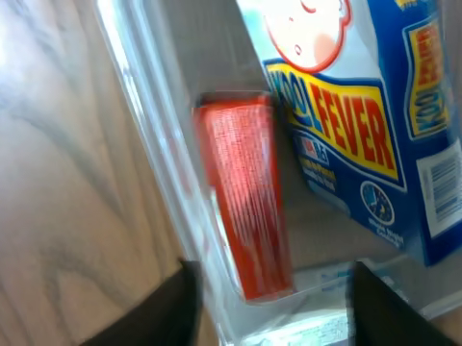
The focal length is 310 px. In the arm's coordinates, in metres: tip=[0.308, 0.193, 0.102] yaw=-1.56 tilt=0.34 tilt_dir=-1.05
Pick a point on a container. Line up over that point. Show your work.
Container: at (184, 56)
Spot straight below the gripper: (222, 181)
Error right in the image ≈ -0.019 m
Error up in the image ≈ 0.075 m
Image right, in the arm's axes = (cos(yaw), sin(yaw)) = (cos(-1.56), sin(-1.56)) = (0.011, -1.000)
Image up, in the arm's axes = (-sin(yaw), cos(yaw)) = (1.000, 0.011)
Move = error right · image right + error up · image up = -0.019 · (0.011, -1.000) + 0.075 · (1.000, 0.011) = (0.075, 0.020) m
Goal = tip + move = (0.308, 0.193) + (0.075, 0.020) = (0.383, 0.213) m
Length of the move = √(0.075² + 0.020²) = 0.078 m
Already lined up (within 0.02 m)? 0.078 ≥ 0.02, so no
